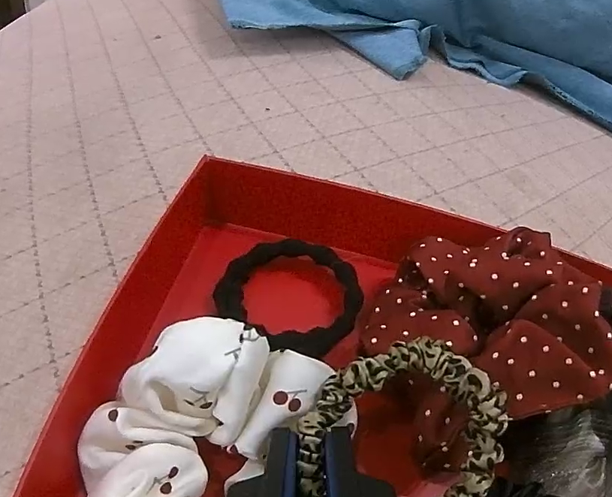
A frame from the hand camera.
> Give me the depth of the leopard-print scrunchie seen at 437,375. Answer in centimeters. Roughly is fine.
The leopard-print scrunchie seen at 437,375 sits about 11 cm away.
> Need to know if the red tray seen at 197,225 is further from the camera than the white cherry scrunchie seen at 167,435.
Yes
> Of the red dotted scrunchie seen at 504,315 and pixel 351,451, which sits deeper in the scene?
The red dotted scrunchie seen at 504,315 is further away.
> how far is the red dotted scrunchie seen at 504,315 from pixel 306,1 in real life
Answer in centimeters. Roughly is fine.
My estimate is 38 cm.
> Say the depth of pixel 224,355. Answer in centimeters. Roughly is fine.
11 cm from the camera.
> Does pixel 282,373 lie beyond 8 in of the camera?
No
